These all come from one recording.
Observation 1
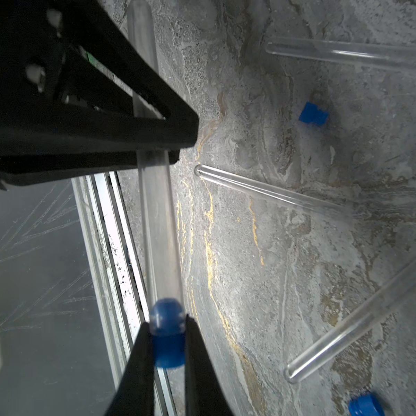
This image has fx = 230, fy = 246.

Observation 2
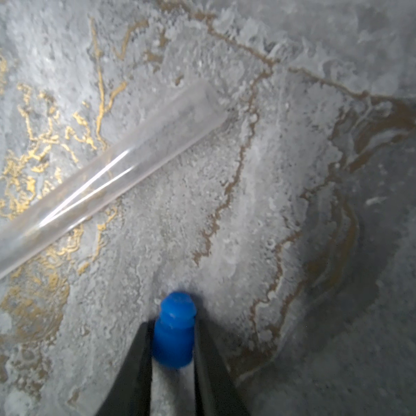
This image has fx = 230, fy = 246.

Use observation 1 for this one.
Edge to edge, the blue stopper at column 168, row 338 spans 0.012m.
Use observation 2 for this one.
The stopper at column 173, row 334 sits 0.083m from the camera.
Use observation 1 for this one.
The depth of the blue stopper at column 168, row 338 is 0.085m.
